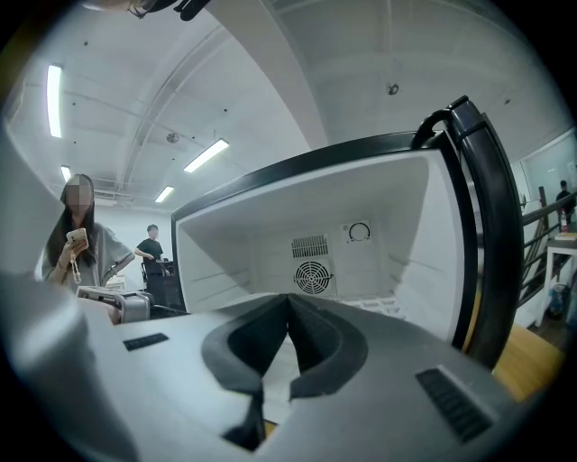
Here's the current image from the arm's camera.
Estimate depth: the spot at [315, 292]. No need to be exact.
301mm

What's the depth of the spot at [212, 198] in this frame? No need to be exact.
166mm

Locate the dial and estimate the distance from the camera (mm).
[360, 232], 280mm

